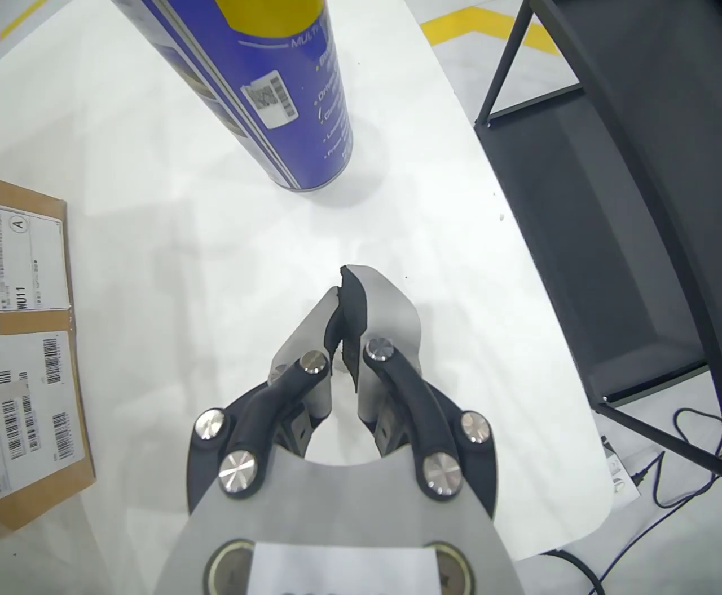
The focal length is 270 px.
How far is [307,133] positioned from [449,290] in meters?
0.118

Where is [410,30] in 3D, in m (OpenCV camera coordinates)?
(0.042, -0.179, 0.175)

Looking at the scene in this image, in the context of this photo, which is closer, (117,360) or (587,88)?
(117,360)

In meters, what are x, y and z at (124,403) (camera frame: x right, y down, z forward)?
(-0.173, 0.090, 0.195)

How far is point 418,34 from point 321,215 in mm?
145

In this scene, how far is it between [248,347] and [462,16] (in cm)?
122.9

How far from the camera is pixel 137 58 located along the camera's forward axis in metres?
0.210

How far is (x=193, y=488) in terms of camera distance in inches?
2.33

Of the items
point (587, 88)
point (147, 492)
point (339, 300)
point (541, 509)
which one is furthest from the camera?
point (587, 88)

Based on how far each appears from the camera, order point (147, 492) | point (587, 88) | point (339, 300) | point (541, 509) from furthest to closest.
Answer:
point (587, 88) > point (147, 492) > point (541, 509) > point (339, 300)

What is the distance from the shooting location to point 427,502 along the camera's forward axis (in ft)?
0.173

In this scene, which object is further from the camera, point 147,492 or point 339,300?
point 147,492

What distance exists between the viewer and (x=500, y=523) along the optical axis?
15.6 centimetres

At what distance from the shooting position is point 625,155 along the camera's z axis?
0.312 metres

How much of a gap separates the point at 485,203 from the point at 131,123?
0.909ft

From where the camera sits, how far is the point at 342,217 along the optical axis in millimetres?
176

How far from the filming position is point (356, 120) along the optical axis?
177 millimetres

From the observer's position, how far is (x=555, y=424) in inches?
6.04

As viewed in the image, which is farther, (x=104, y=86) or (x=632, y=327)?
(x=632, y=327)

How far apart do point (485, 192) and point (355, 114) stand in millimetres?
101

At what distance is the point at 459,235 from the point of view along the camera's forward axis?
16.5 cm

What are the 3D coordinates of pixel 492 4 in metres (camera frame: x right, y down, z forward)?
(0.480, -0.952, 0.807)

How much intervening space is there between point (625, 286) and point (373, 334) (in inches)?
33.58
